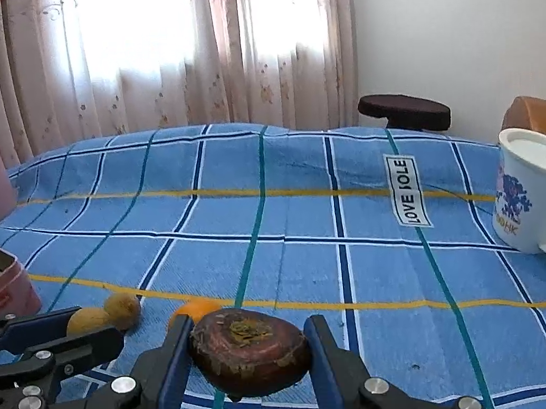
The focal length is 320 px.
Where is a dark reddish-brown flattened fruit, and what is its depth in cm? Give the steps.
Location: (250, 351)
Edges: (193, 360), (307, 342)
Size in pixels = √((307 - 193)² + (360 - 342)²) = 115 px
Real size ≈ 3.9 cm
Distance from the camera = focal length · real size / size in pixels = 320 · 3.9 / 115 = 10.9 cm
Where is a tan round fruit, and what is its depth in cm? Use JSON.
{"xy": [86, 320], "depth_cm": 15.2}
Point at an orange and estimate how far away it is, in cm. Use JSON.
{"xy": [196, 306], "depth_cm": 18.5}
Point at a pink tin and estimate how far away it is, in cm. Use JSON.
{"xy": [4, 286], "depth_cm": 19.7}
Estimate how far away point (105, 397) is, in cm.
6.9
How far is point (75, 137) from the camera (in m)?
0.994
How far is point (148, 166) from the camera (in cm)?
39.5
